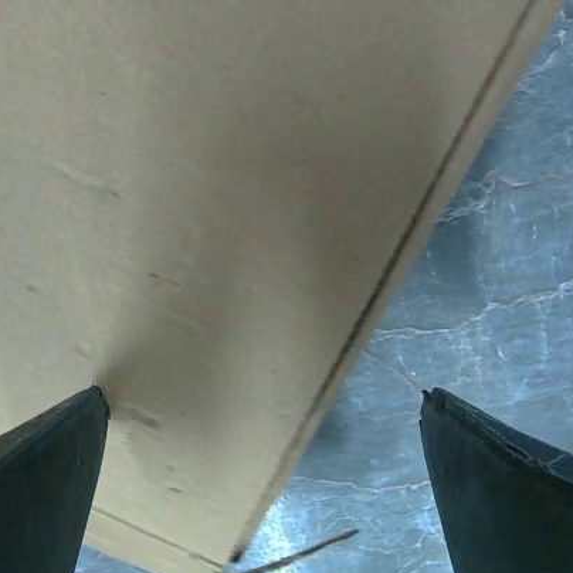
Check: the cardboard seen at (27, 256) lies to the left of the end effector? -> Yes.
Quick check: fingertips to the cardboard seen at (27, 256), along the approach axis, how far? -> It's 2.1 cm.
